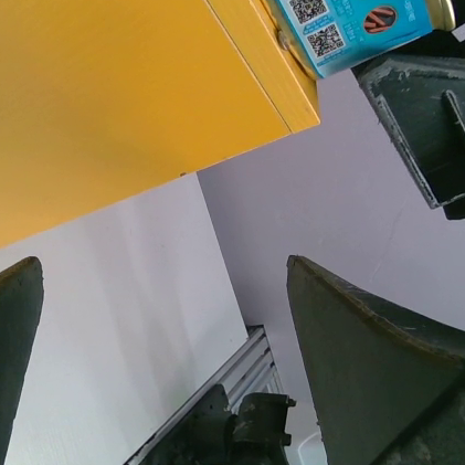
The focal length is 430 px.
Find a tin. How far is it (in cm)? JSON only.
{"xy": [345, 6], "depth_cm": 14.4}
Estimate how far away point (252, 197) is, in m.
0.823
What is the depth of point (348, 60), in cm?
16.0
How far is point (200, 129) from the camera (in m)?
0.184
